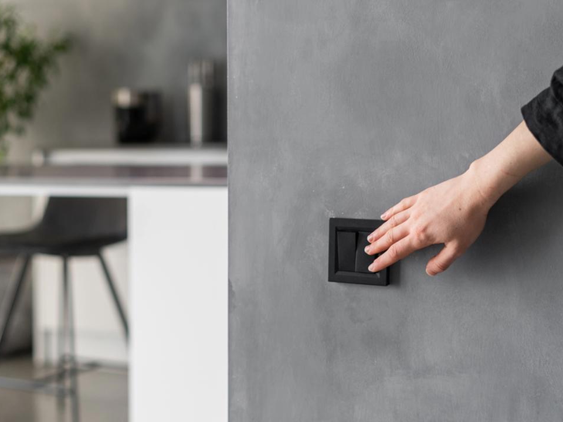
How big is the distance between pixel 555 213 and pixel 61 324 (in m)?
2.98

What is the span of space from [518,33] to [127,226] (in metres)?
2.09

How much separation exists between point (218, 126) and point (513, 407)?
138 inches

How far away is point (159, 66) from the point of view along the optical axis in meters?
4.52

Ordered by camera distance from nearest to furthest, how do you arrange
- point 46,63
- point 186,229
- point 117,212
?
point 186,229
point 117,212
point 46,63

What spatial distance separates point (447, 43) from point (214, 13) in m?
3.62

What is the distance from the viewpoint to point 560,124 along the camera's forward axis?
2.56ft

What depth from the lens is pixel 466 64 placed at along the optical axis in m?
0.90

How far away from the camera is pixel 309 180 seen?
0.99 metres

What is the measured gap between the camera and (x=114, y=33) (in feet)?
15.1

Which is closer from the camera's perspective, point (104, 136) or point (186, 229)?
point (186, 229)

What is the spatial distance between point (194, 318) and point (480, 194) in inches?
29.8

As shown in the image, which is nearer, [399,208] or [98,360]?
[399,208]

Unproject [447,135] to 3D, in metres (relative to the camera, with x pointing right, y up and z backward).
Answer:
(0.19, 0.09, -0.91)

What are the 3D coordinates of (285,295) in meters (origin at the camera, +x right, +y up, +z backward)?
(0.01, -0.11, -1.02)

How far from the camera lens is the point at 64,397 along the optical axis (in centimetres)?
318

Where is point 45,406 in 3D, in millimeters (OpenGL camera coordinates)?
(-915, -758, -3049)

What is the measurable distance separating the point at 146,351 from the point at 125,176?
387mm

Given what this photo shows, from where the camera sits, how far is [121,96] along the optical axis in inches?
169

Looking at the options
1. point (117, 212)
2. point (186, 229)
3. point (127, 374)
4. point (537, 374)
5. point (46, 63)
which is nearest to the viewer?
point (537, 374)

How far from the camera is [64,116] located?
15.5ft

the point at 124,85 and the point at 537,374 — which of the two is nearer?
the point at 537,374

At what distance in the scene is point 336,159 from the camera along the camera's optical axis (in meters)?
0.97
